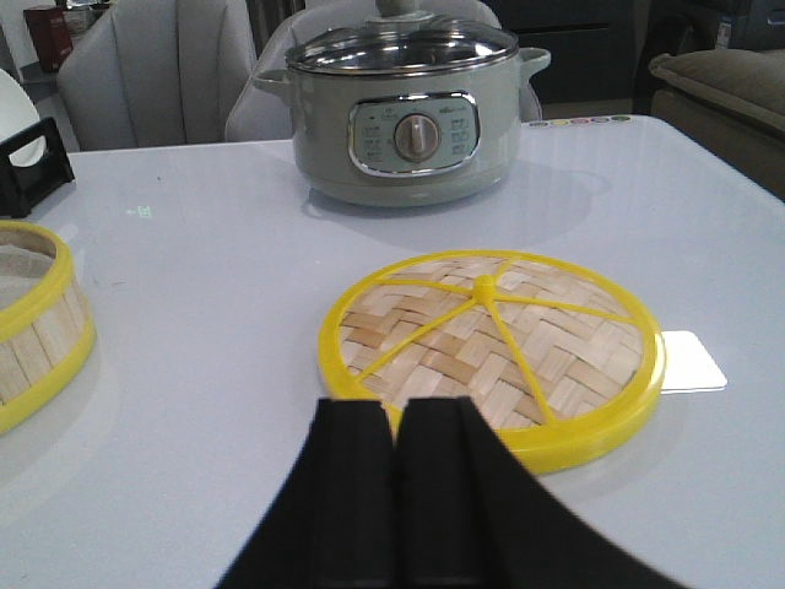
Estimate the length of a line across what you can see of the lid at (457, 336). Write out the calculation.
Actual span ≈ 21.5 cm
Edges: (340, 299), (655, 400)
Apparent span = √((655 − 340)² + (400 − 299)²) = 331 px
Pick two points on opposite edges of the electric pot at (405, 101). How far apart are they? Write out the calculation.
Actual span ≈ 24.7 cm
Edges: (281, 70), (516, 145)
Apparent span = √((516 − 281)² + (145 − 70)²) = 247 px
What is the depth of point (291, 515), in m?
0.08
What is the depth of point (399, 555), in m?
0.08
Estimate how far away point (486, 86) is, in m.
0.56
